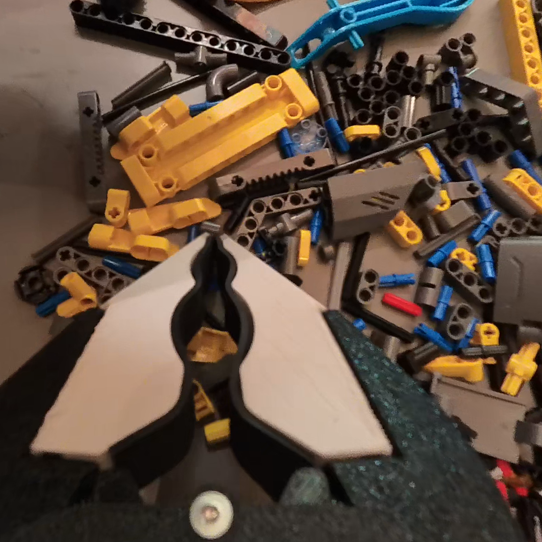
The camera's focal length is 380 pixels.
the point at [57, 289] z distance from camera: 142 mm
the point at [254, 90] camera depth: 168 mm
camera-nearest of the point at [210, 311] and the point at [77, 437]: the point at [77, 437]
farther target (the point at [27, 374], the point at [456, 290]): the point at [456, 290]
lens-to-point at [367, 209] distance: 157 mm
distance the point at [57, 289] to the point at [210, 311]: 63 mm
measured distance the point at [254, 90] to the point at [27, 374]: 147 mm
